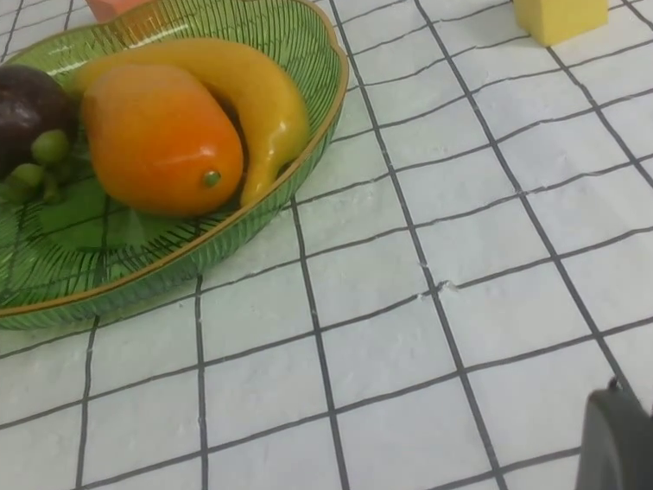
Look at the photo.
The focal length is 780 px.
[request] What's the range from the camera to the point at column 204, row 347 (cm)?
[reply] 31.3 cm.
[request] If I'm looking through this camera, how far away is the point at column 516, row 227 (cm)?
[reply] 31.2 cm.
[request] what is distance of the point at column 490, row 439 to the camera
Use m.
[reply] 0.248 m.
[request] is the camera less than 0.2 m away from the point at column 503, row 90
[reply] No.
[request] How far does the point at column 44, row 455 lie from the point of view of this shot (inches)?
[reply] 11.7 in.
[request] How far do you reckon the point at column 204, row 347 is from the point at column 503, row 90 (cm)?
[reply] 18.9 cm.
